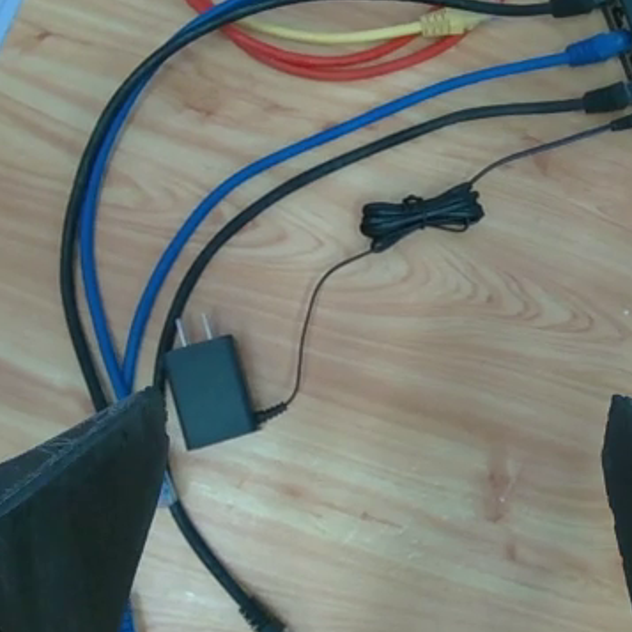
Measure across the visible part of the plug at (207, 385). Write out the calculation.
Physical size ≈ 4.9 cm
Edges: (196, 342), (223, 441)
Apparent size = √((223 − 196)² + (441 − 342)²) = 103 px
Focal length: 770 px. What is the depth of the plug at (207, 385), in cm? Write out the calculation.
Depth = focal length × physical size ÷ apparent size = 770 × 4.9 ÷ 103 = 36.6 cm
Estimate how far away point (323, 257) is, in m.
0.401
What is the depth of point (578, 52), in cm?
41.7
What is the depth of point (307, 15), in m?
0.419
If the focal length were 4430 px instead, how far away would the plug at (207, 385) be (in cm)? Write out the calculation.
Depth = focal length × physical size ÷ apparent size = 4430 × 4.9 ÷ 103 = 210.7 cm
